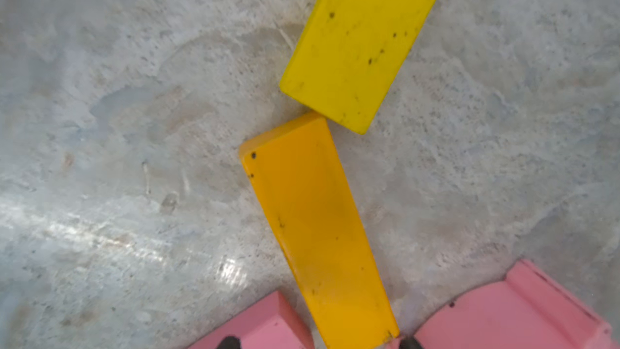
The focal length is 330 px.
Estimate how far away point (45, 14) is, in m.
0.094
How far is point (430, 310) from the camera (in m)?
0.156
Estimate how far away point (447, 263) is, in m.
0.150
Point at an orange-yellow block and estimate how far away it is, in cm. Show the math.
Pixel: (315, 229)
Opposite edges: (284, 256), (361, 221)
Apparent size = sqrt((361 - 284)^2 + (256 - 221)^2) = 85 px
Physical size: about 2.9 cm
Distance from the camera = focal length * physical size / apparent size = 330 * 2.9 / 85 = 11.3 cm
